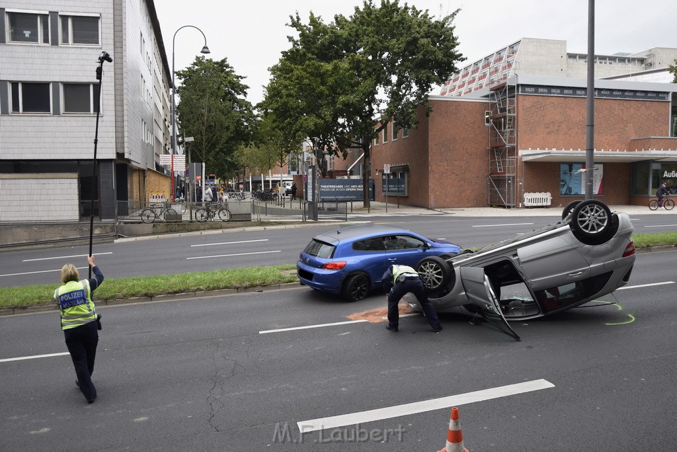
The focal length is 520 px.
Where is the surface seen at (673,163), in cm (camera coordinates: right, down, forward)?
(2314, -434, 3594)

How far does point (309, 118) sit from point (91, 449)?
2881 centimetres

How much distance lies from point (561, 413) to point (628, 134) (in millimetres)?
37775

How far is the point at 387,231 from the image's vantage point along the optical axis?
10688 mm

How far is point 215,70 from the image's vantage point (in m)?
46.8

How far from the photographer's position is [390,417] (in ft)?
16.7

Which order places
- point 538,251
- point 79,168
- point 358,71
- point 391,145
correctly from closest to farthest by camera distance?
point 538,251, point 79,168, point 358,71, point 391,145

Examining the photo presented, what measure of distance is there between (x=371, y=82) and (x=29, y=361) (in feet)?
92.1

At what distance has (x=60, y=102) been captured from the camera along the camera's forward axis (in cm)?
2467

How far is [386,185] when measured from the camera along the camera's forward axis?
39562mm

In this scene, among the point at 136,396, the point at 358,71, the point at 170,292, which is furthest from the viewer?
the point at 358,71

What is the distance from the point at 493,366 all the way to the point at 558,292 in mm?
1993

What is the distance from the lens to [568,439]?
4.53 m

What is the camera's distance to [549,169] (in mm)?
35500

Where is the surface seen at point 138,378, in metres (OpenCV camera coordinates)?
(-2.43, 1.85, 6.31)

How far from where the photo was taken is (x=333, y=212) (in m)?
28.8

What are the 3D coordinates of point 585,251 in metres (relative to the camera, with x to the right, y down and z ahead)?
(3.49, 0.35, 7.34)

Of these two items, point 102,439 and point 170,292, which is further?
point 170,292

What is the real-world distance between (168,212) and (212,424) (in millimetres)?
21726

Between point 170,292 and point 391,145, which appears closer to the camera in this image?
point 170,292

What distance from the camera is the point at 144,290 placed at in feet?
35.3

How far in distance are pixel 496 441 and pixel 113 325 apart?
6665mm

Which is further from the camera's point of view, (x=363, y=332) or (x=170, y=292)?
(x=170, y=292)
